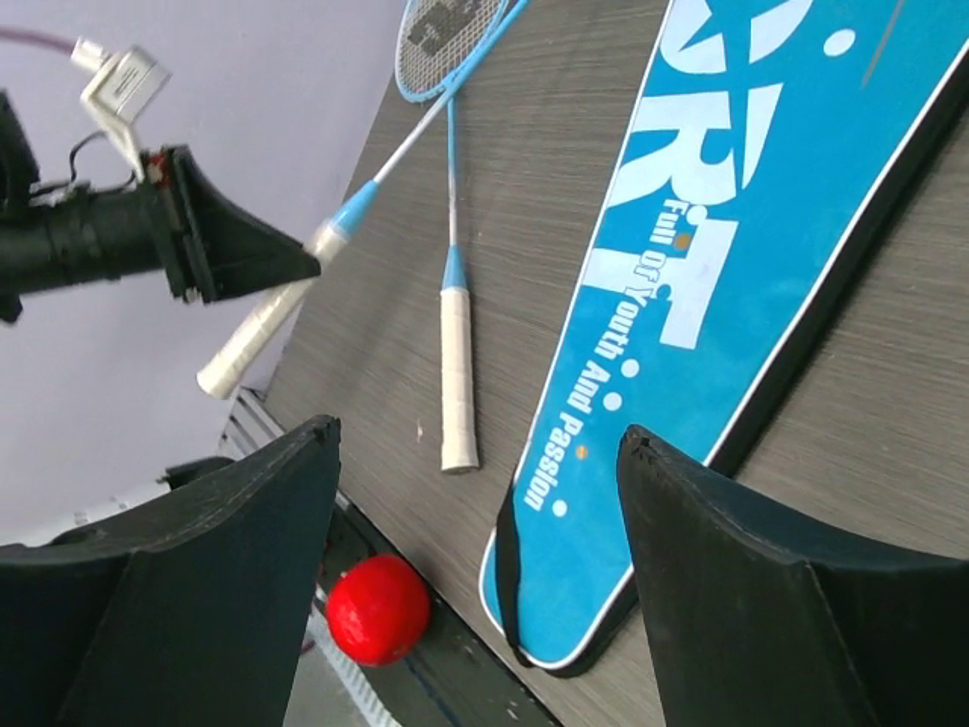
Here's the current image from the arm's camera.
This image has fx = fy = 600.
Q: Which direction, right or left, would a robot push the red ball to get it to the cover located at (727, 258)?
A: right
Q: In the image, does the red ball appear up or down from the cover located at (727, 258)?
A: down
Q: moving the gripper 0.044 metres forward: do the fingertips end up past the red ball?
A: no
